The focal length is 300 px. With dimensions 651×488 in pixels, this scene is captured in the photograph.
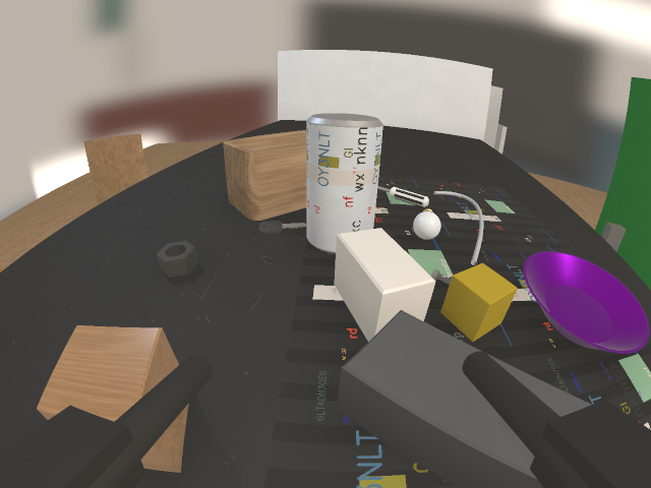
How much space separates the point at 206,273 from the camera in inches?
9.77

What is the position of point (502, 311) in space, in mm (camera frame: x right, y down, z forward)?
(128, 49, 188)

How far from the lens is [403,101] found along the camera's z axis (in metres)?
1.02

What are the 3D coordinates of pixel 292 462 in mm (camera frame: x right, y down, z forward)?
(-16, 105, 118)

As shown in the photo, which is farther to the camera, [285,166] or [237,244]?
[285,166]

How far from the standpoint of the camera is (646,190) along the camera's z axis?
3.480 ft

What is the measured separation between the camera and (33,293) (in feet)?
0.65

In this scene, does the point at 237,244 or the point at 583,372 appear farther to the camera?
the point at 237,244

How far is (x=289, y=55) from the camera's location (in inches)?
39.66

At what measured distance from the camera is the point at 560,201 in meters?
0.46

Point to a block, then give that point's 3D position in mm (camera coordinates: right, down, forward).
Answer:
(439, 406), at (46, 66, 104)

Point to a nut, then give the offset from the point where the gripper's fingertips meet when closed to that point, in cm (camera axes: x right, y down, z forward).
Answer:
(179, 262), offset (-12.9, -3.1, 13.6)

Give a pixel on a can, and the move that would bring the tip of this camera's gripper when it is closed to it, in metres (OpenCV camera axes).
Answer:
(341, 176), offset (0.008, -0.101, 0.137)

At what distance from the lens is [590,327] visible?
7.06 inches

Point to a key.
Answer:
(277,227)

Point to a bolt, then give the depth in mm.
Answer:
(440, 277), 243 mm

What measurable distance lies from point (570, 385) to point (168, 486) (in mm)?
246

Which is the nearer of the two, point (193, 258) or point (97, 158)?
point (193, 258)

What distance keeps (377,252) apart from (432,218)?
0.13 metres

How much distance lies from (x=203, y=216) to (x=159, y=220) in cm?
6.0

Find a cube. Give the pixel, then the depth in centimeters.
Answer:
[477,300], 17.7 centimeters

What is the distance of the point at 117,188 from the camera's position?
4.591 feet

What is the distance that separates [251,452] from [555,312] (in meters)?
0.25
